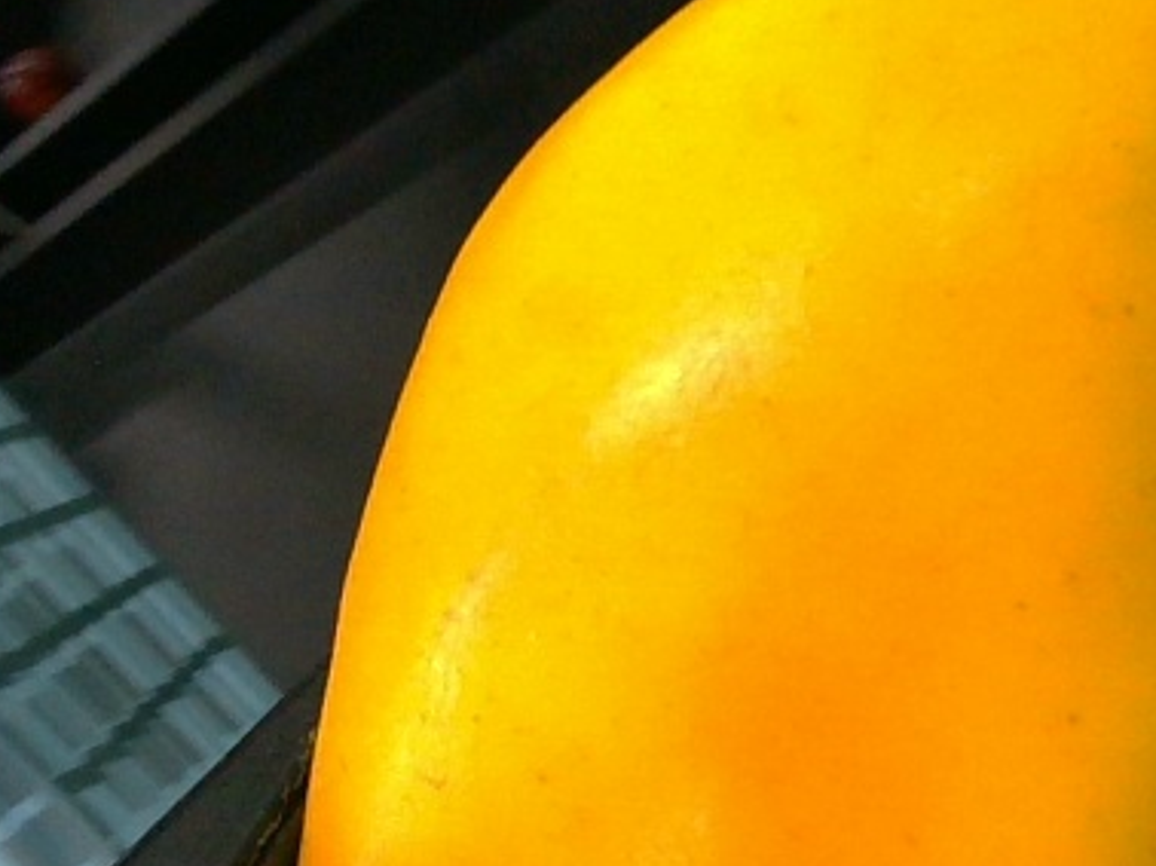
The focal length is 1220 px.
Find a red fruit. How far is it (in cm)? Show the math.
Location: (35, 78)
Edges: (5, 109), (59, 55)
Span in pixels = √((59 − 5)² + (109 − 55)²) = 76 px
Real span ≈ 6.0 cm
Depth = focal length × real span ÷ span in pixels = 1220 × 6.0 ÷ 76 = 96.3 cm
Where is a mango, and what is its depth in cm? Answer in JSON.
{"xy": [796, 766], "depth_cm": 6.1}
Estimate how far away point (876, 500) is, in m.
0.062
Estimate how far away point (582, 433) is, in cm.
6.5
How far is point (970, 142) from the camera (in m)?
0.064
